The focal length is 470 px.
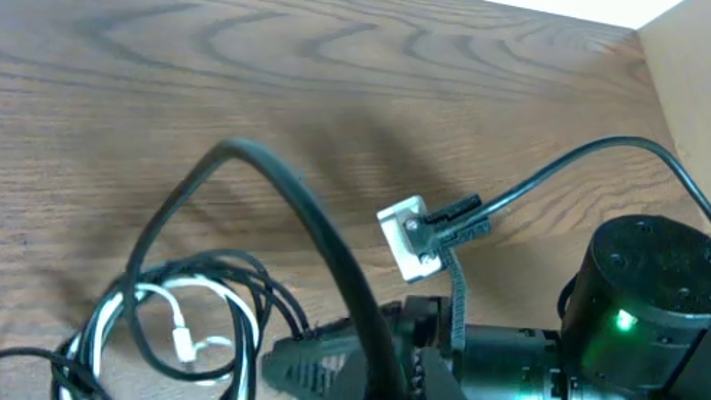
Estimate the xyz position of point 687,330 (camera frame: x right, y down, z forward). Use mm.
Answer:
(119, 47, 156)

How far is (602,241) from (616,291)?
0.084ft

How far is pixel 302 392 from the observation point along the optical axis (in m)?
0.25

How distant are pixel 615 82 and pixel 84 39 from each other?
2.536 ft

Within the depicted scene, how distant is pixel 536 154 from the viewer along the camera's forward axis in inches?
24.84

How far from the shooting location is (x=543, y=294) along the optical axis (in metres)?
0.57

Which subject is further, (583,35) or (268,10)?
(583,35)

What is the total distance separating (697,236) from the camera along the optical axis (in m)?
0.18

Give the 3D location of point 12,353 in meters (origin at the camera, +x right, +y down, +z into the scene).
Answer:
(-0.232, 0.104, 0.332)

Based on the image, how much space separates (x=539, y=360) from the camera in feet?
0.73

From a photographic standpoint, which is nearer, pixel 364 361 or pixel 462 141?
pixel 364 361

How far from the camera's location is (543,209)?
61.0cm

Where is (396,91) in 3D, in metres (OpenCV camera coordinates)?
(0.049, -0.127, 0.550)

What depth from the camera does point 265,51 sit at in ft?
1.60

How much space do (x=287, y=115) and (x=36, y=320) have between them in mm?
265

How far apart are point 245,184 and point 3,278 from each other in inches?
7.32

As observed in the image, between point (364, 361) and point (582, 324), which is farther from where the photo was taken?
point (582, 324)

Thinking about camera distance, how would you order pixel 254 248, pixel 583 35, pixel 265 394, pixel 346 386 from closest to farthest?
pixel 346 386 < pixel 265 394 < pixel 254 248 < pixel 583 35

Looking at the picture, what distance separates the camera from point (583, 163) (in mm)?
676

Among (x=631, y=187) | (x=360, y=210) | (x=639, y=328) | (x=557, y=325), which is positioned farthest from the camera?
(x=631, y=187)

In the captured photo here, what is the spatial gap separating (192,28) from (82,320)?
274 millimetres

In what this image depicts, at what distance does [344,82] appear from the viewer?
520 mm

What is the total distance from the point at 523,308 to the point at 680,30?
0.63 m
